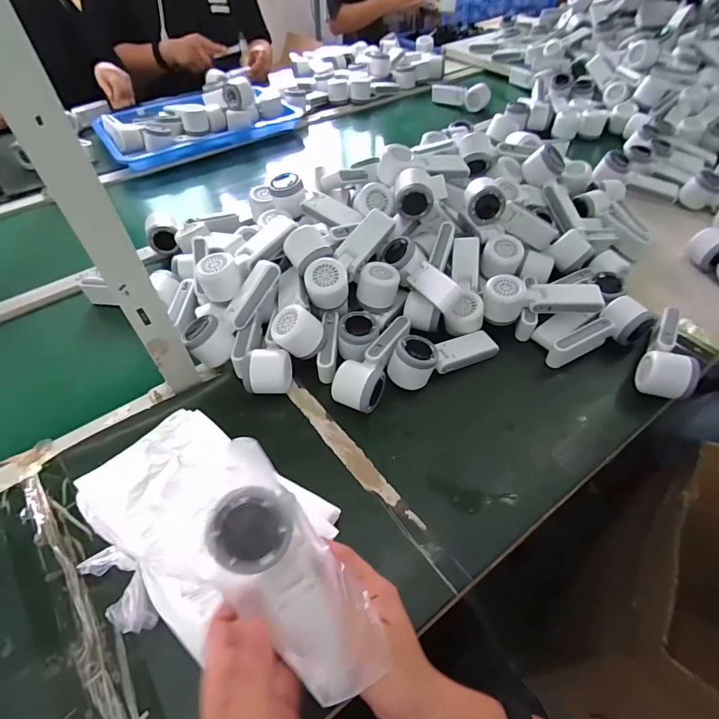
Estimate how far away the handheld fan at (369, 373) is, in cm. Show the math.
Edge pixels: (401, 316), (360, 412)
Real size ≈ 14.3 cm
Size in pixels = √((401 - 360)² + (412 - 316)²) = 104 px
Focal length ≈ 420 px
Distance = focal length × real size / size in pixels = 420 × 14.3 / 104 = 57.8 cm
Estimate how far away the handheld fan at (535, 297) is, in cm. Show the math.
Edge pixels: (483, 303), (598, 286)
Real size ≈ 17.2 cm
Size in pixels = √((598 - 483)² + (303 - 286)²) = 116 px
Distance = focal length × real size / size in pixels = 420 × 17.2 / 116 = 62.3 cm
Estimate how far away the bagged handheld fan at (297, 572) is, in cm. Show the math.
Edge pixels: (228, 448), (387, 671)
Real size ≈ 19.0 cm
Size in pixels = √((387 - 228)² + (671 - 448)²) = 274 px
Distance = focal length × real size / size in pixels = 420 × 19.0 / 274 = 29.1 cm
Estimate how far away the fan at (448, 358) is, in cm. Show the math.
Edge pixels: (388, 377), (486, 333)
Real size ≈ 14.9 cm
Size in pixels = √((486 - 388)² + (377 - 333)²) = 107 px
Distance = focal length × real size / size in pixels = 420 × 14.9 / 107 = 58.5 cm
